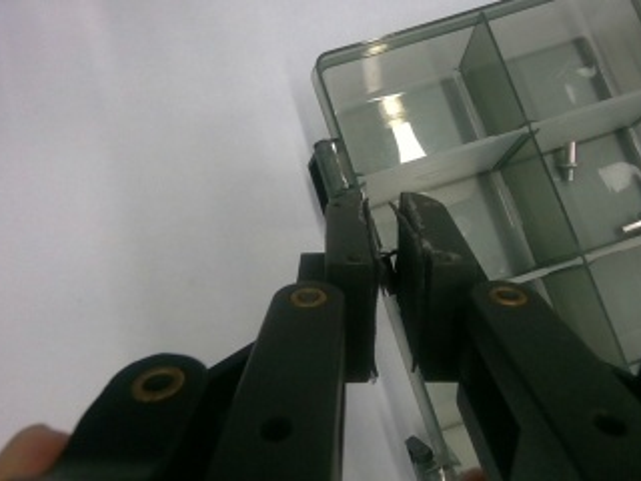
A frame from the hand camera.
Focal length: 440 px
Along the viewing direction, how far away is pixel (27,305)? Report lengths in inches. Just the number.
7.9
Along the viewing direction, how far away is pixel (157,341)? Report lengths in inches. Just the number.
7.5
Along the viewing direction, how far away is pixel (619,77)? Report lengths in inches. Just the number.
7.3
